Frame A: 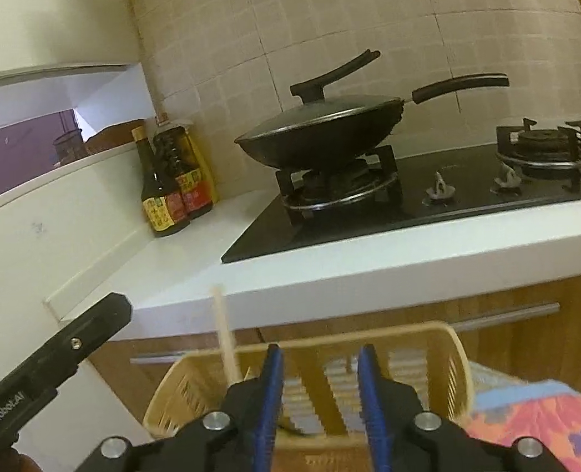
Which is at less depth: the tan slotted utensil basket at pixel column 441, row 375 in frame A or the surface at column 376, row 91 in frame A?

the tan slotted utensil basket at pixel column 441, row 375 in frame A

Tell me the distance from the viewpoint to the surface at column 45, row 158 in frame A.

1055 mm

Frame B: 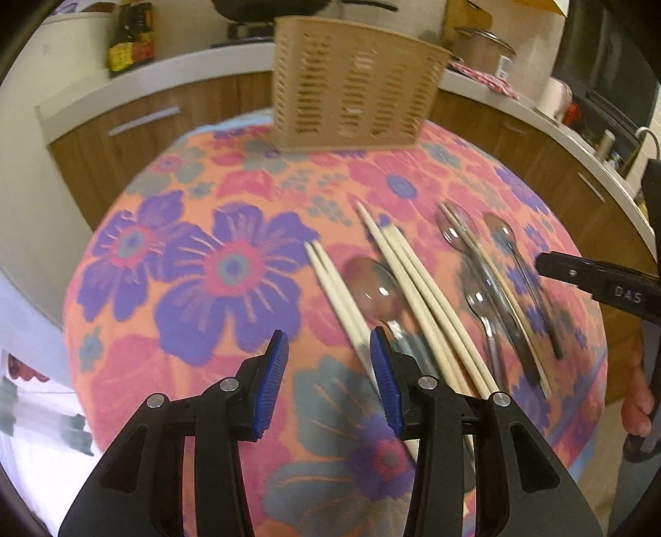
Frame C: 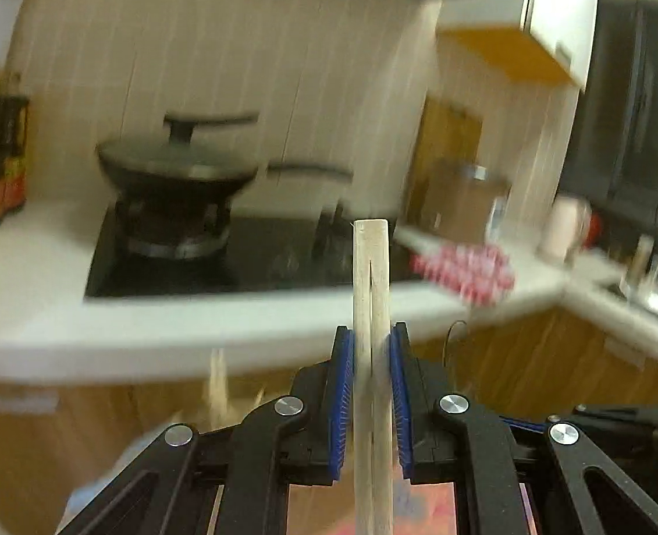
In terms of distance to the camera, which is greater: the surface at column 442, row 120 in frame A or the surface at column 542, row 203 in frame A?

the surface at column 442, row 120 in frame A

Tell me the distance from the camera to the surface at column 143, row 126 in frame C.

736 mm

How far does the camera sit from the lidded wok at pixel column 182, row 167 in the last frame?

474 mm

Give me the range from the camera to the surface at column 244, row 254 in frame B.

160 mm

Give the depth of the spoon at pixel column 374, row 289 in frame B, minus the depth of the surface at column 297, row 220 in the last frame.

-743 mm

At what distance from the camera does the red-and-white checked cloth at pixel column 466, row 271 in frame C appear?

718 mm

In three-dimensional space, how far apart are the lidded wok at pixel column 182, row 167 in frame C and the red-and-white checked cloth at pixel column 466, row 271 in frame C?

582 mm

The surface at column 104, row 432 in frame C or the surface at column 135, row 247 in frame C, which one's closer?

the surface at column 104, row 432 in frame C

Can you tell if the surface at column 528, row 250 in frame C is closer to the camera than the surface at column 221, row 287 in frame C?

no

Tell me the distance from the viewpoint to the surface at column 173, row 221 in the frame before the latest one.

168 mm

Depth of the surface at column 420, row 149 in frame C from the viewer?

1135 mm

